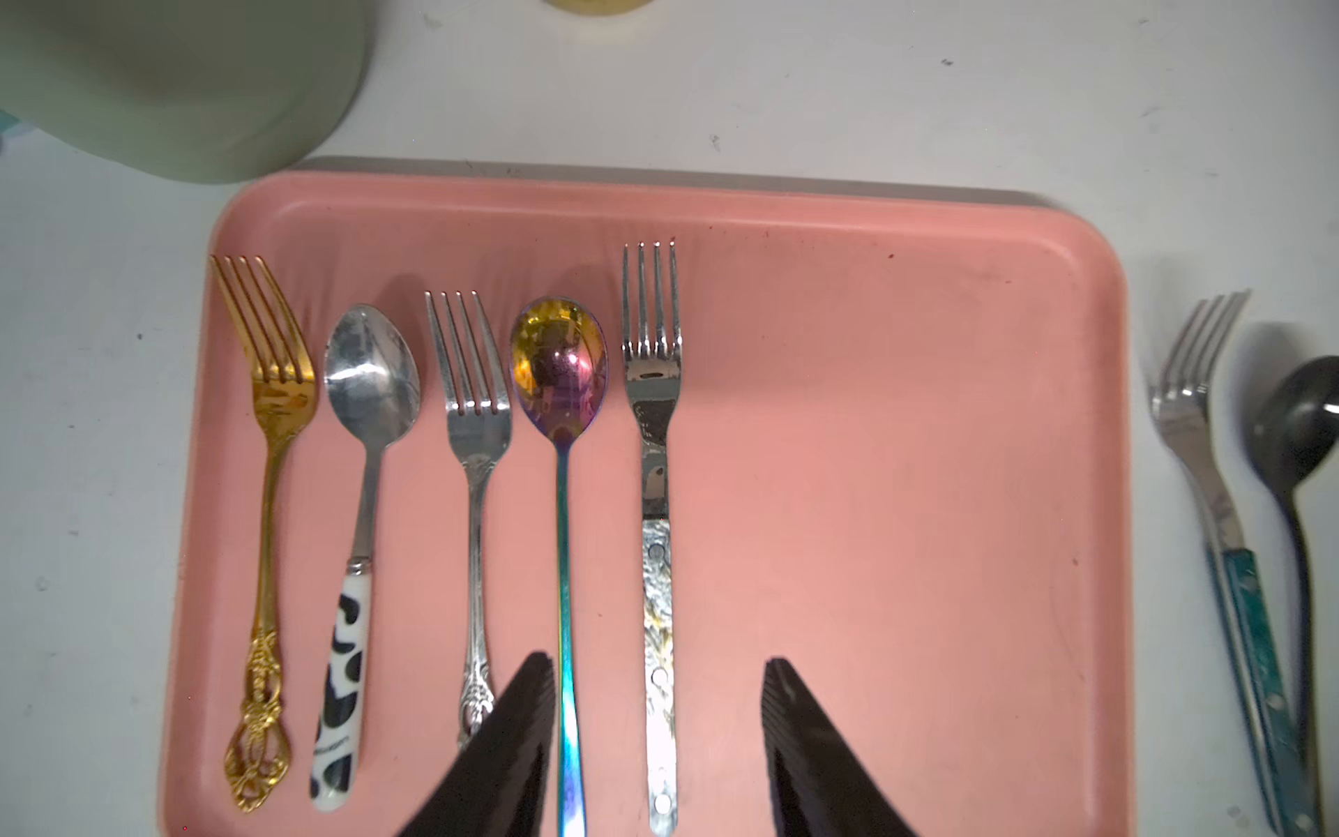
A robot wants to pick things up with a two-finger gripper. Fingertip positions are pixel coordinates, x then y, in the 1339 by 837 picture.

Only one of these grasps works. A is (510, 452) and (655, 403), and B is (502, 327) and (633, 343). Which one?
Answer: B

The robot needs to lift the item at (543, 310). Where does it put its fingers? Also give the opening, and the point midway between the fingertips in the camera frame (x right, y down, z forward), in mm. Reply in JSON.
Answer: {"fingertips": [[493, 381], [634, 386]], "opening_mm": 59, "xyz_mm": [-41, -10, 197]}

